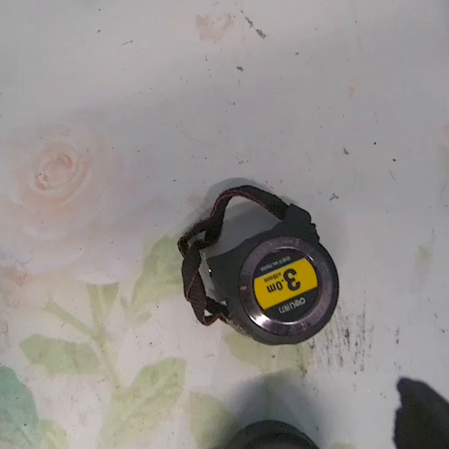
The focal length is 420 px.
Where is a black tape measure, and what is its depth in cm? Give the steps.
Location: (276, 276)
Edges: (239, 329), (280, 199)
Span in pixels = √((280 - 239)² + (329 - 199)²) = 136 px
Actual span ≈ 7.8 cm
Distance from the camera = focal length · actual span / span in pixels = 420 · 7.8 / 136 = 24.1 cm
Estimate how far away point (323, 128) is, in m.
0.293
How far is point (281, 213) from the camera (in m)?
0.260
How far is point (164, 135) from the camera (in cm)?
28.7
